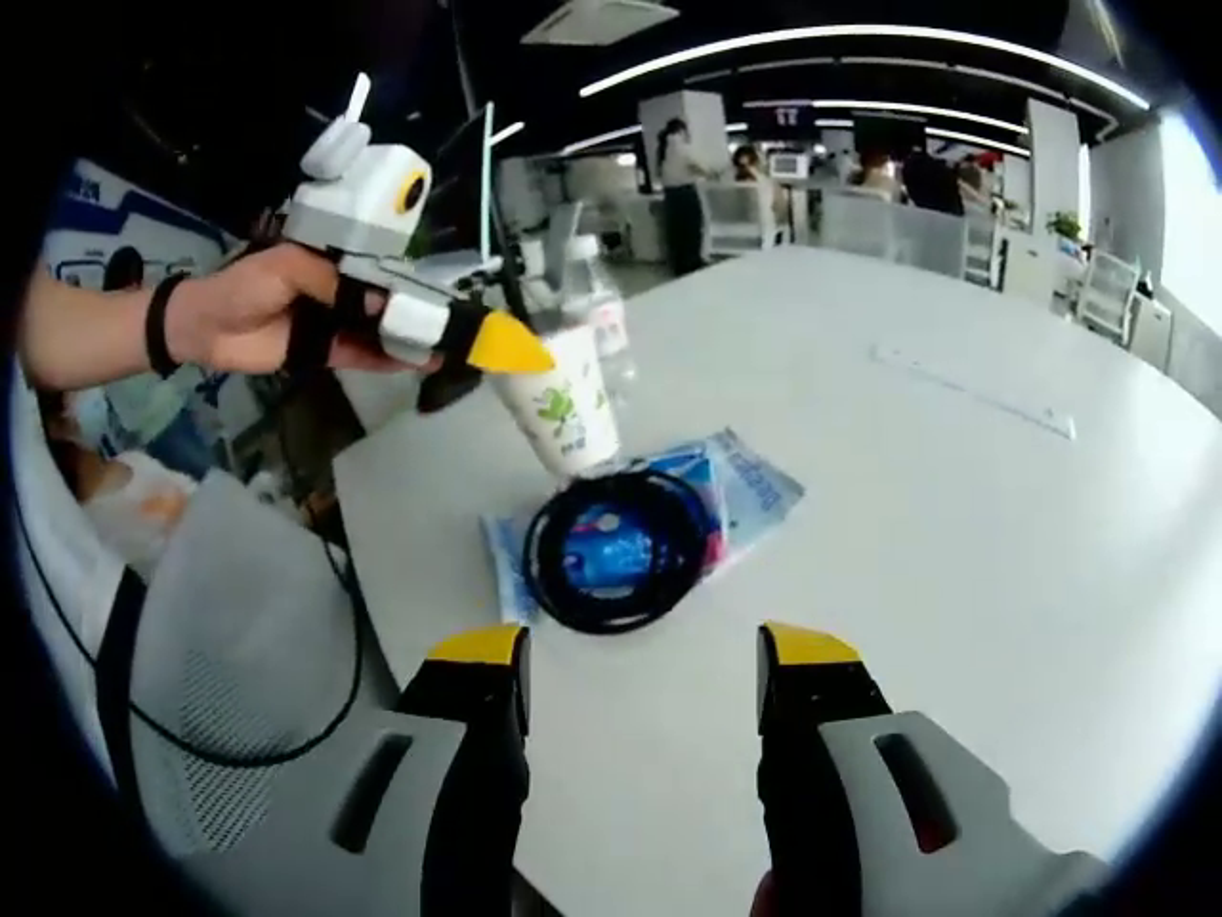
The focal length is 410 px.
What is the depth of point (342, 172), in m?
0.129
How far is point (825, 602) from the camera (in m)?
0.211
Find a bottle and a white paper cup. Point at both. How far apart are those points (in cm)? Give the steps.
Bottle: at (592, 295), depth ≈ 35.3 cm
White paper cup: at (562, 411), depth ≈ 23.7 cm
Gap in the image plane ≈ 11.9 cm
Depth gap = 35.3 - 23.7 = 11.6 cm
Straight-line distance = √(gap in the image plane² + depth gap²) = √(11.9² + 11.6²) = 16.6 cm
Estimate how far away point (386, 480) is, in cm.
39.1
